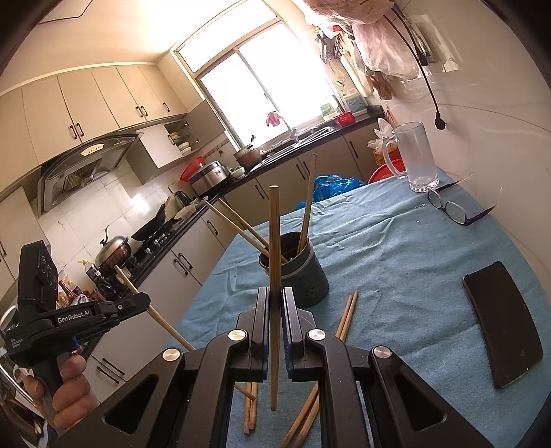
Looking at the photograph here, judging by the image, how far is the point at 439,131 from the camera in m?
0.484

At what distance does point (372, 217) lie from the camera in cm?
42.2

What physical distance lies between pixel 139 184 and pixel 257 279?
1.756 m

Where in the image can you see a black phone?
(503, 327)

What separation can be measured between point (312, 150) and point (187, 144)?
4.623 ft

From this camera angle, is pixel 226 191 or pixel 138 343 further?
pixel 226 191

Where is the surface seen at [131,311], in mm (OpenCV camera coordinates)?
(-148, 77, 178)

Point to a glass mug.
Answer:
(415, 155)

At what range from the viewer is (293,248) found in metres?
0.343

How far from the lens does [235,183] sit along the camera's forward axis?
1.679 metres

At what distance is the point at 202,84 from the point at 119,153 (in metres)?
1.246

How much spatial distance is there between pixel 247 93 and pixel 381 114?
1.352 meters

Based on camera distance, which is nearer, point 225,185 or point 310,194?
point 310,194

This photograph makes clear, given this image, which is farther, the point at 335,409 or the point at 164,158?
the point at 164,158

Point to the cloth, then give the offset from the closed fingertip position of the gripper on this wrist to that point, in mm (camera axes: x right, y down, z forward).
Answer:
(380, 316), offset (143, 67, 112)

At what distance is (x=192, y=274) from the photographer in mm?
1265

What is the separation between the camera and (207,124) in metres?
1.938

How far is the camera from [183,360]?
2.47 inches

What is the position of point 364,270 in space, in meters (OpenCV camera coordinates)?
(0.154, 0.053, 0.324)

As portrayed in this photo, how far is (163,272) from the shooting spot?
1.088 metres
